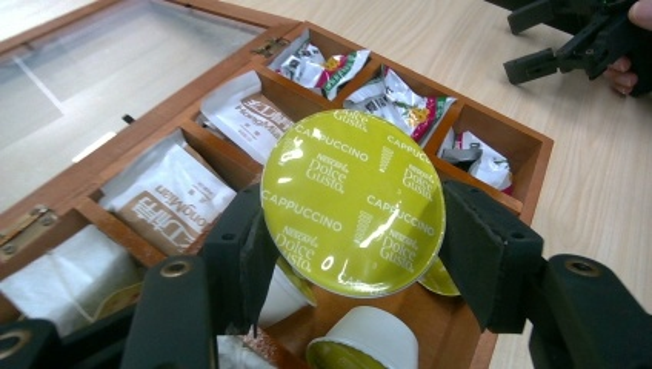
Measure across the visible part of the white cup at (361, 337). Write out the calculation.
Physical span ≈ 4.2 cm
Edges: (322, 337), (414, 337)
Span in pixels = 414 - 322 = 92 px
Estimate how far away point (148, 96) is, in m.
0.26
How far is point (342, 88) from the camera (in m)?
0.22
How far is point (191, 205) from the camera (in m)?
0.17
